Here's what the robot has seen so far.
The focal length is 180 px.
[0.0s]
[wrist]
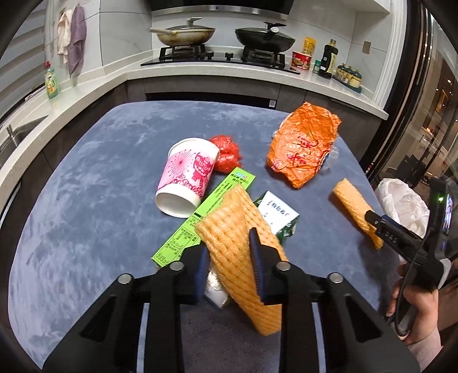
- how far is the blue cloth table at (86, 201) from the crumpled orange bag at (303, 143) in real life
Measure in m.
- 0.353 metres
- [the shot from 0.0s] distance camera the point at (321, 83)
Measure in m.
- 0.606 metres
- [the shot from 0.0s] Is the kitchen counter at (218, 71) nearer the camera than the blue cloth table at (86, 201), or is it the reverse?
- the blue cloth table
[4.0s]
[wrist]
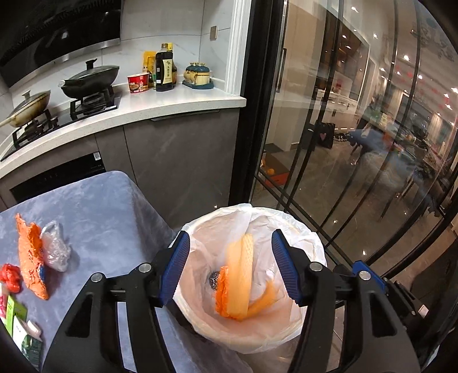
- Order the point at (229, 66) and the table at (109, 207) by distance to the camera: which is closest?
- the table at (109, 207)
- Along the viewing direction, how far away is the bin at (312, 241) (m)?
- 0.273 metres
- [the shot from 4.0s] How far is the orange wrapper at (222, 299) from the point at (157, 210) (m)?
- 0.660 metres
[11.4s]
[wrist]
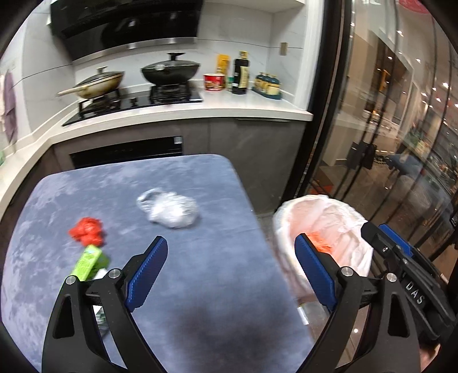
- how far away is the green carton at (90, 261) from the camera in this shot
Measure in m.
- 0.189 metres
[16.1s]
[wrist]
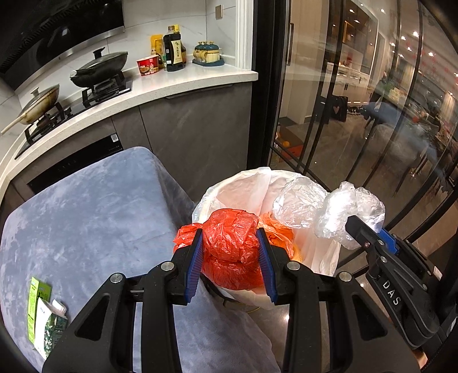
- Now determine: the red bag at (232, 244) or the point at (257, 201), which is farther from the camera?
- the point at (257, 201)
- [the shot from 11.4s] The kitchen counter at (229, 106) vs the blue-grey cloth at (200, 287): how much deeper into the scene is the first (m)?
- 0.476 metres
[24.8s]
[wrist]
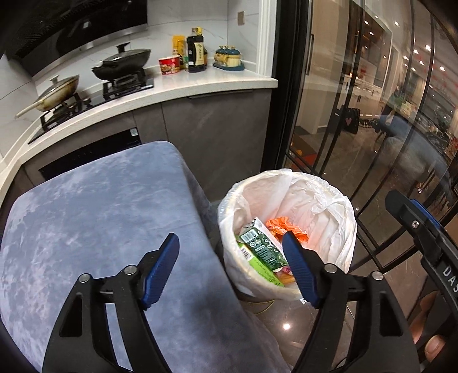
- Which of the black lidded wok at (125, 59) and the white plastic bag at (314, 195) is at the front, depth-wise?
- the white plastic bag
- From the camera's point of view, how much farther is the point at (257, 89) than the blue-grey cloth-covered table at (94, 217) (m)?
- 0.448 metres
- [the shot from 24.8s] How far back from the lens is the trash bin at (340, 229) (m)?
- 0.289 metres
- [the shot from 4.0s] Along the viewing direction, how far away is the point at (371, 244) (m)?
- 0.418 metres
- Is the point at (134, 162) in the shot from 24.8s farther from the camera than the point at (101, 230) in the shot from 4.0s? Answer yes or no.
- yes
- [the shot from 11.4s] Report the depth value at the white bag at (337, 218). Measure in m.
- 0.405 metres
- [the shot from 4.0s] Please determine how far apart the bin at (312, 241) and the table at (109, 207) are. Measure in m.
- 0.389 metres
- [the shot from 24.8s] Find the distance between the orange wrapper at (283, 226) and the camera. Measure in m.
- 0.398 metres
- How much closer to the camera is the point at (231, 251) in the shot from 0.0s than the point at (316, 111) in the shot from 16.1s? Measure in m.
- 0.440 metres
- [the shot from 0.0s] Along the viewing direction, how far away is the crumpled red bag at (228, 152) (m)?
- 0.250 metres
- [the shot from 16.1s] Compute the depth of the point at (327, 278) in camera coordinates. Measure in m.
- 0.068 metres
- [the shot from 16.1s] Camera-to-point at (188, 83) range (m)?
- 0.585 metres
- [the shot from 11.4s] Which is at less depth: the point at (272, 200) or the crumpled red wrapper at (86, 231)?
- the crumpled red wrapper at (86, 231)
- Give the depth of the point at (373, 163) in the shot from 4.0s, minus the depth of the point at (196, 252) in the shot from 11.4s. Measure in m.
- 0.091 metres
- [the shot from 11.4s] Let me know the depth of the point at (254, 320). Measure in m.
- 0.200 metres
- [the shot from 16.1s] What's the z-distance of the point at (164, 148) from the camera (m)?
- 0.745 metres
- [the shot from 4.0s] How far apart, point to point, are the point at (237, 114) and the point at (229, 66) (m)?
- 0.241 metres
